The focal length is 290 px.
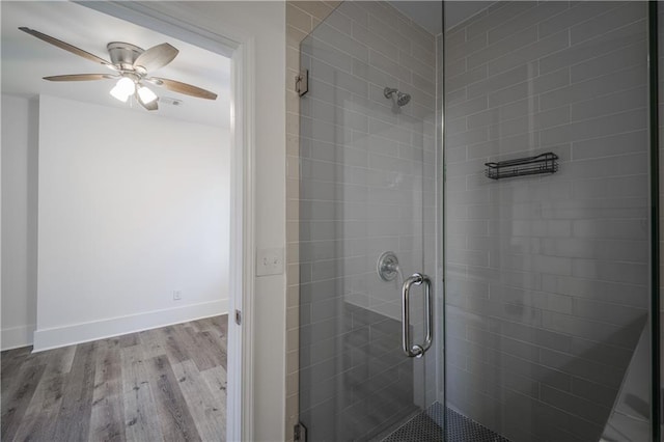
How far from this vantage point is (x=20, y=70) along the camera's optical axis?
244cm

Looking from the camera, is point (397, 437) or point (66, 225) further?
point (66, 225)

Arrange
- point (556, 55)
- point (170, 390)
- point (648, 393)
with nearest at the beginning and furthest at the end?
point (648, 393), point (556, 55), point (170, 390)

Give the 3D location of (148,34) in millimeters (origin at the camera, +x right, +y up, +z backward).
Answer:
(-1237, 1258, -1932)

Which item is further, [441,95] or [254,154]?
[441,95]

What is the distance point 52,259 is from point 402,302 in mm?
3652

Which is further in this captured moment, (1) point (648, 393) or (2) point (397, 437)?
(2) point (397, 437)

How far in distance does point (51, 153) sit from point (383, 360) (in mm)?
3839

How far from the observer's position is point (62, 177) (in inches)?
121

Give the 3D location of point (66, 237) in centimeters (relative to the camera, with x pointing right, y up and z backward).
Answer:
(-286, -17, -309)

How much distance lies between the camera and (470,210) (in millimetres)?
1858

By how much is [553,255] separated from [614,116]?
0.68 m

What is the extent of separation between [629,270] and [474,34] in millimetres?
1542

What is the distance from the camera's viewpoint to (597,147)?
4.32 ft

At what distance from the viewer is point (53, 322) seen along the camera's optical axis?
3.00 metres

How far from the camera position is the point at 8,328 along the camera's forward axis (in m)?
2.95

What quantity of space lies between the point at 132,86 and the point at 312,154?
73.0 inches

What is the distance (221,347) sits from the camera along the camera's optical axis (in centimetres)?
307

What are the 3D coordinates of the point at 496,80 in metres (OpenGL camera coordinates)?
(0.97, 0.83, -1.69)

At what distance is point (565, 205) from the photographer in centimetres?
142

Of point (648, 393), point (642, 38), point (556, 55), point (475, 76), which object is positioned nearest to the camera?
point (648, 393)

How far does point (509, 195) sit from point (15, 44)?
3495 mm

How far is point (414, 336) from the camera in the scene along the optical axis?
1.55 meters
